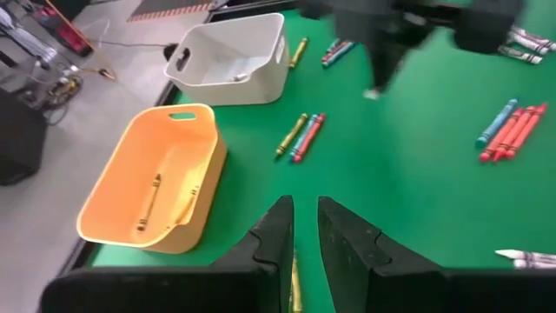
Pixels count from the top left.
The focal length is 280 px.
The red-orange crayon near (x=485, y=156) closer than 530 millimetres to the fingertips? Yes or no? Yes
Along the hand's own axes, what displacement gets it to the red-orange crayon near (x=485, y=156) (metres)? right 0.225, then down 0.051, then forward 0.207
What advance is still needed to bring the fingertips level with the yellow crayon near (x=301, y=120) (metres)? 0.326
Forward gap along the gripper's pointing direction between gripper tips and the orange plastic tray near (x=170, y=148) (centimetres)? 35.3
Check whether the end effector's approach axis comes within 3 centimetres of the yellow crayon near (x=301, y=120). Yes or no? No
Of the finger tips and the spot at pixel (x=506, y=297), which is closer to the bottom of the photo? The spot at pixel (x=506, y=297)
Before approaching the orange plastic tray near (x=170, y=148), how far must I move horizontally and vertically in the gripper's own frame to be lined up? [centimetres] left 19.6, then down 8.9
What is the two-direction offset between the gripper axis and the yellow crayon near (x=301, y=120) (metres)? right 0.021, then down 0.035
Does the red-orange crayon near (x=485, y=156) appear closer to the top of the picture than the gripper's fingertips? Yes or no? Yes
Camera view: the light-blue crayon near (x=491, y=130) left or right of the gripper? right
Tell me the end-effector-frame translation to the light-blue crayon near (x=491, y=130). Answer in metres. right 0.242, then down 0.027, then forward 0.231
